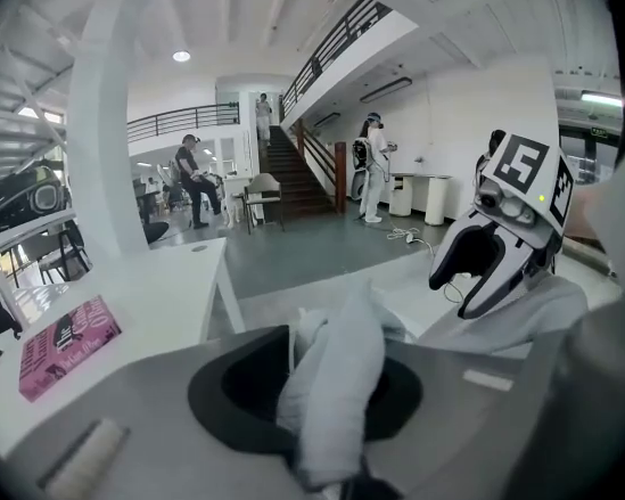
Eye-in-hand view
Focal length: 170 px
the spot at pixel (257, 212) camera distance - 2.63 m
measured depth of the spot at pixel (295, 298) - 1.13 m
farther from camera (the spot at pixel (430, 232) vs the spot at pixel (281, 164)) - the spot at pixel (281, 164)
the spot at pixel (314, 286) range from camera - 1.23 m
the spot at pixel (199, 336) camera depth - 0.22 m
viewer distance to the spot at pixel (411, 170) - 2.86 m
